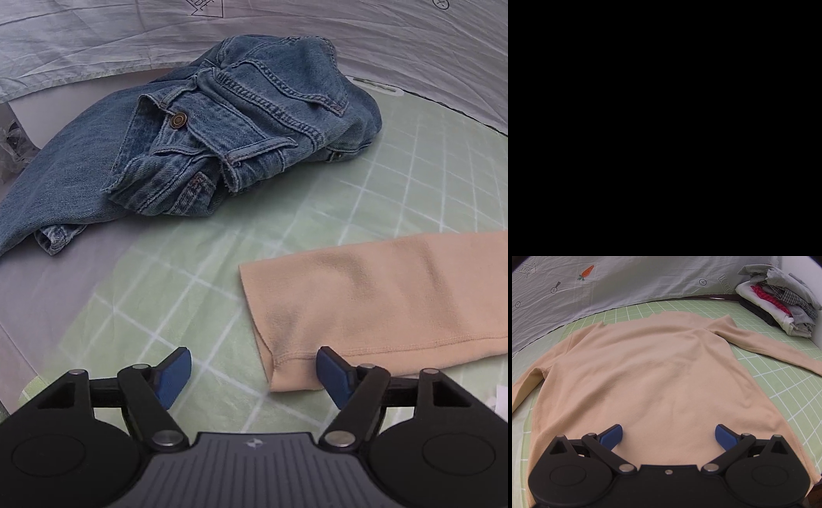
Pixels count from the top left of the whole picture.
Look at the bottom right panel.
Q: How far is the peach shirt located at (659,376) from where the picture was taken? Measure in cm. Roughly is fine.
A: Maybe 20 cm.
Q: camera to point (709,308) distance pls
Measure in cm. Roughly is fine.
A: Somewhere near 43 cm.
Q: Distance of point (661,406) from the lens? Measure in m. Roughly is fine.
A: 0.17 m, roughly.
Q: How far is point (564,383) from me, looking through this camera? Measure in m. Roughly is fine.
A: About 0.19 m from the camera.
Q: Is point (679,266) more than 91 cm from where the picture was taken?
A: no
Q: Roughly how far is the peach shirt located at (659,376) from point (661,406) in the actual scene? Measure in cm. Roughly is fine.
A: That's roughly 5 cm.
